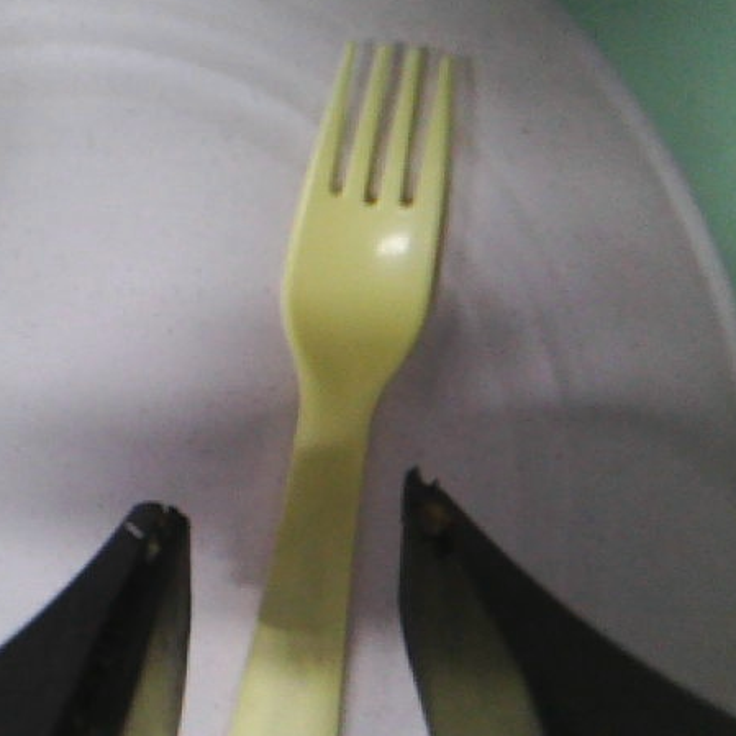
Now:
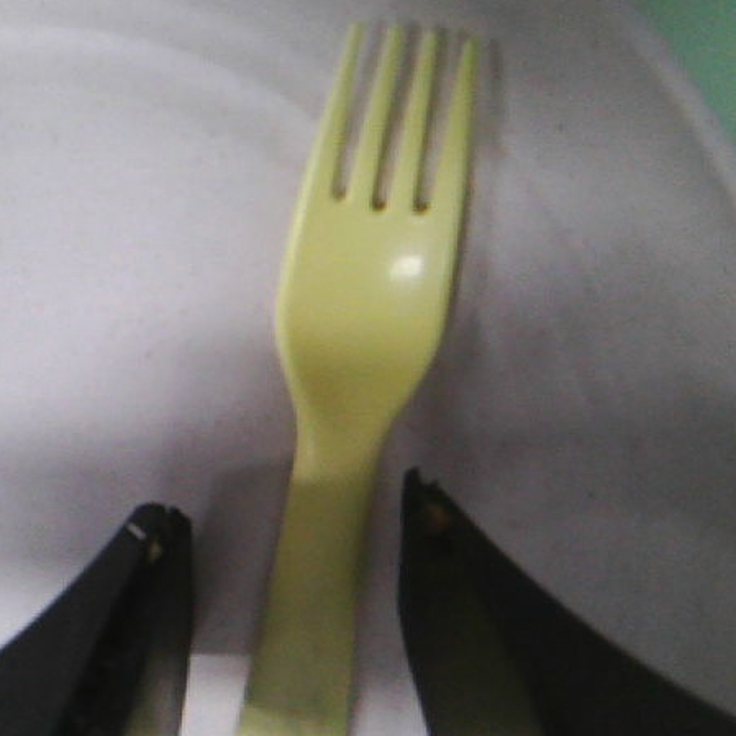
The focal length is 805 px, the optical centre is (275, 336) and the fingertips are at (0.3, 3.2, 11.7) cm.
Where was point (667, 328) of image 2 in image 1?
[621, 308]
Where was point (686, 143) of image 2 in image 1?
[626, 142]
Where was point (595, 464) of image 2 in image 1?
[562, 430]
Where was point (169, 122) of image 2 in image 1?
[190, 127]
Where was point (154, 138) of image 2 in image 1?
[177, 141]
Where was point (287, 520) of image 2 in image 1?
[290, 481]
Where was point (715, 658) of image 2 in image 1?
[661, 593]
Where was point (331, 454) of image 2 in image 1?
[330, 419]
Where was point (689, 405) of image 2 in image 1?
[642, 380]
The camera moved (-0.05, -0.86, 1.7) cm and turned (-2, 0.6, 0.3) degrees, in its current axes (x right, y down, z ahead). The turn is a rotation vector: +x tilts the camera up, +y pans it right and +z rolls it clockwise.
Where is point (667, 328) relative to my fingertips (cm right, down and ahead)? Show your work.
Same point in image 1: (621, 308)
Lens distortion: small
Without the rotation = (621, 308) rotated by (2, -0.6, -0.3) degrees = (611, 278)
Disparity in x = 611 - 667 = -56 px
Pixels from centre = 611 - 275 = 336 px
Depth = (focal length × move right - pixels from centre × move ahead) / disparity = (805 × (-0.05) - 336 × 1.7) / (-56) = (-40.25 - 571.2) / (-56) = -611.45 / (-56) = 10.9 cm
Right of the camera = (x - centre x) × depth / focal length = (667 - 275) × 10.9 / 805 = 5.3 cm
Down from the camera = (y - centre y) × depth / focal length = (328 - 336) × 10.9 / 805 = -0.1 cm
From the fingertips = (right, down, depth) - fingertips = (5.3, -0.1, 10.9) - (0.3, 3.2, 11.7) = (5.0, -3.3, -0.8) cm
Between the fingers? no
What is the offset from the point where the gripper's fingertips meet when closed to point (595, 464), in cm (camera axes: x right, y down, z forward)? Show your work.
Same point in image 1: (562, 430)
Lens distortion: small
Without the rotation = (562, 430) rotated by (2, -0.6, -0.3) degrees = (552, 400)
Disparity in y = 400 - 464 = -64 px
Pixels from centre = 400 - 336 = 64 px
Depth = (focal length × move down - pixels from centre × move ahead) / disparity = (805 × (-0.86) - 64 × 1.7) / (-64) = (-692.3 - 108.8) / (-64) = -801.1 / (-64) = 12.5 cm
Right of the camera = (x - centre x) × depth / focal length = (595 - 275) × 12.5 / 805 = 5.0 cm
Down from the camera = (y - centre y) × depth / focal length = (464 - 336) × 12.5 / 805 = 2.0 cm
From the fingertips = (right, down, depth) - fingertips = (5.0, 2.0, 12.5) - (0.3, 3.2, 11.7) = (4.7, -1.2, 0.8) cm
Between the fingers? maybe
